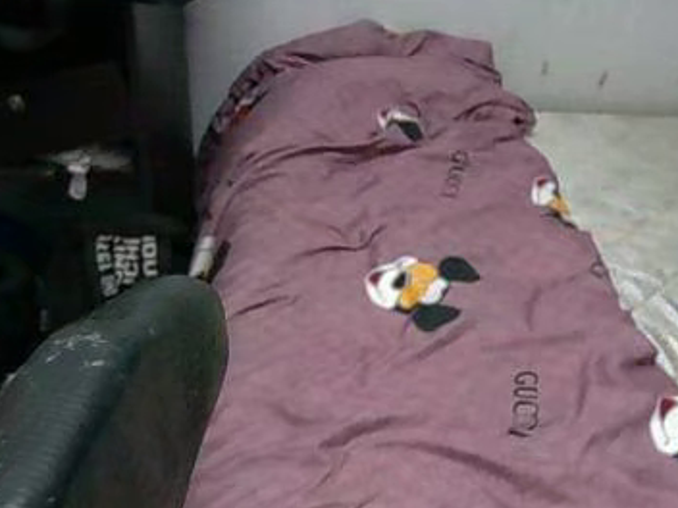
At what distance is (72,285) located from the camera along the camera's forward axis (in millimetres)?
1120

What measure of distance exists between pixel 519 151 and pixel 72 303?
676 millimetres

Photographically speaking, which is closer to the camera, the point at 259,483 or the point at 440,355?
the point at 259,483

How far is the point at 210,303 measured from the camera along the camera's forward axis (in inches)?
3.96

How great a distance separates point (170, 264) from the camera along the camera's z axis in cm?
113.3

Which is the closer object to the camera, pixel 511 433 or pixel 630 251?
pixel 511 433

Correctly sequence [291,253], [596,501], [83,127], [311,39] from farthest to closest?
[311,39] > [83,127] > [291,253] > [596,501]

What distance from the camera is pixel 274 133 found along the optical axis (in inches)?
43.31

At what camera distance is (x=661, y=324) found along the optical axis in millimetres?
803

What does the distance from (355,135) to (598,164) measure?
0.400 metres

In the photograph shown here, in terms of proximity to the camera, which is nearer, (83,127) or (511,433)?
(511,433)

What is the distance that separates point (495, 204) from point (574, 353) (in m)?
0.321

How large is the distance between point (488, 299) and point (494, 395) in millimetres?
153

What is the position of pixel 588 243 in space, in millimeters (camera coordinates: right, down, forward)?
(302, -12, 916)

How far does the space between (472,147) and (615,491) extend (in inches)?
26.34

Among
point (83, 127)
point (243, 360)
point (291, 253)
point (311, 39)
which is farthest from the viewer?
point (311, 39)

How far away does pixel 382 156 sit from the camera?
3.542 feet

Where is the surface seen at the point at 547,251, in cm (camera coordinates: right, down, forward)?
(24.5, -0.3, 89.2)

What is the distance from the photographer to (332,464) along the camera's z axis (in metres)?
0.581

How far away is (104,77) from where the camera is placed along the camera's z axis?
3.379ft

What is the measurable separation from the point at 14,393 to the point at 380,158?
1023 mm

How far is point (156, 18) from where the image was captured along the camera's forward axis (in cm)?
104.3

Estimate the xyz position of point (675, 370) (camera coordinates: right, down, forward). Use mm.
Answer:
(331, 115, 733)
